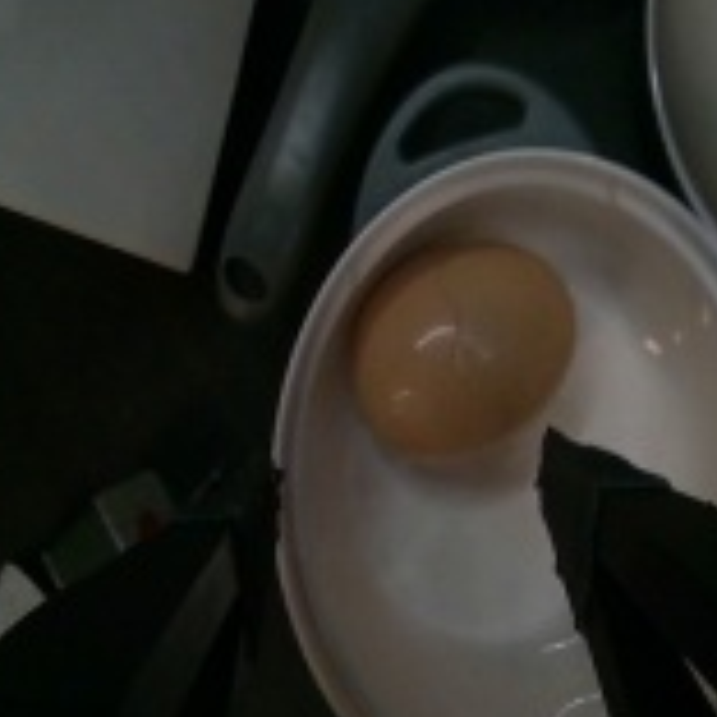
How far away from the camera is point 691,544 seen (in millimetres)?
94

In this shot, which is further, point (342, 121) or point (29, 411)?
point (29, 411)

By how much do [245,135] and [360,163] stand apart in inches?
1.40

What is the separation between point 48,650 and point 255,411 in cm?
13.8

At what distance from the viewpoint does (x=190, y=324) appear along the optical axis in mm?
222

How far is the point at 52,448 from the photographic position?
23.2cm

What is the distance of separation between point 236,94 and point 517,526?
0.408 ft

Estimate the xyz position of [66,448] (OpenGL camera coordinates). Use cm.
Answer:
(-9.3, -2.2, -23.1)

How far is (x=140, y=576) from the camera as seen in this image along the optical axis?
97mm

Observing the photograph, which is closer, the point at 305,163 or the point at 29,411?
the point at 305,163

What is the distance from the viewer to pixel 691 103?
17.4 cm

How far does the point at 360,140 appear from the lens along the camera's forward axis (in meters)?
0.205

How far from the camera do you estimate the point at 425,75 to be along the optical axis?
0.678 ft

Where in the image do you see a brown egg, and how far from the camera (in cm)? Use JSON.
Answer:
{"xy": [461, 347], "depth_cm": 18.0}

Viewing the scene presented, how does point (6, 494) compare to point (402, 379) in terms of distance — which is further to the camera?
point (6, 494)

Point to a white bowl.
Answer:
[682,383]

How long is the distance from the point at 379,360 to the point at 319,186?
0.037 metres

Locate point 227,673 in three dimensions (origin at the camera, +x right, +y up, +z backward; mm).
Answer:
(-21, -38, -116)

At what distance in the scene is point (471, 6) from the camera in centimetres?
20.4
